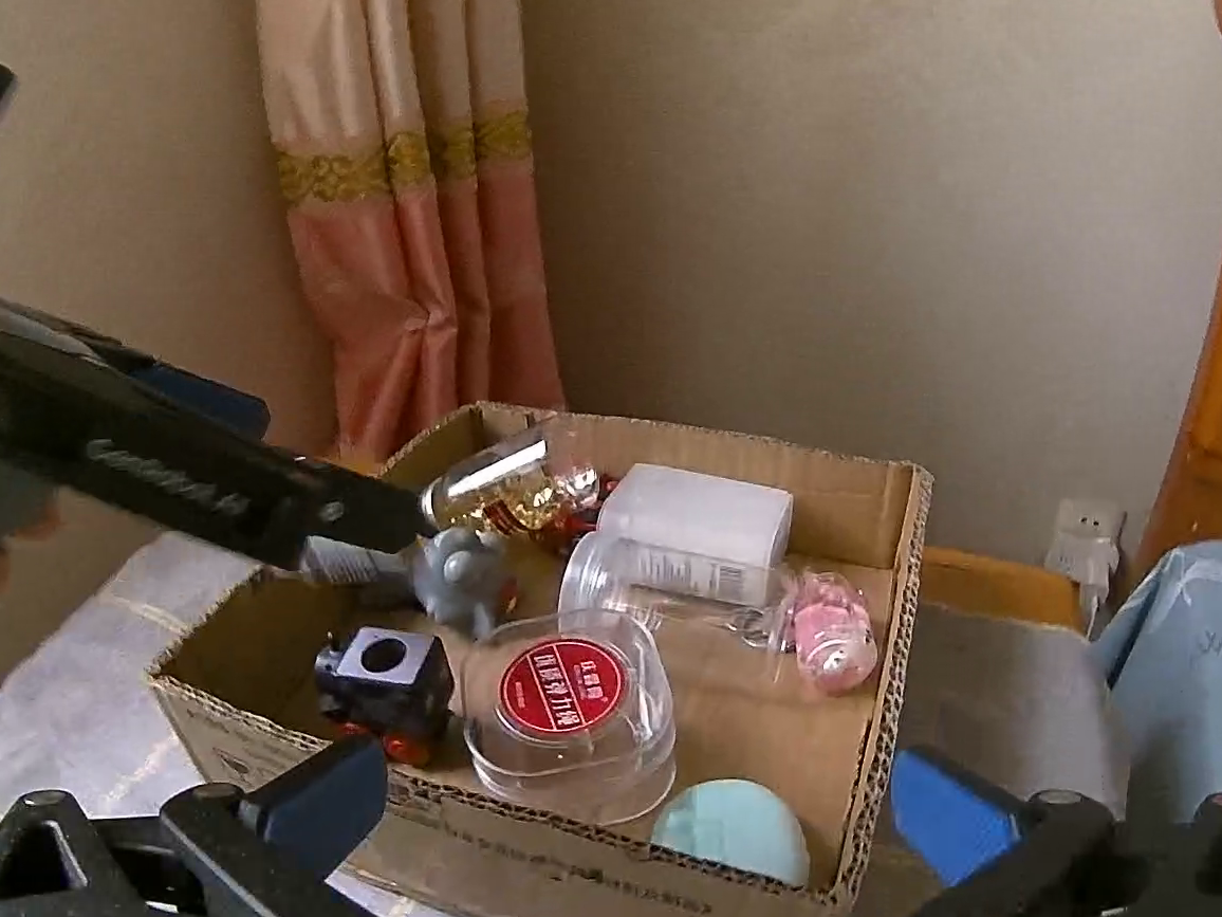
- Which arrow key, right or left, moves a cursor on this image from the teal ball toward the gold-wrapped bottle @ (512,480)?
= left
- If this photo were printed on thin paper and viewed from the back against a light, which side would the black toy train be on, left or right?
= right
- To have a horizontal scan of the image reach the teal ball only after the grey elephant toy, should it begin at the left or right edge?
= left
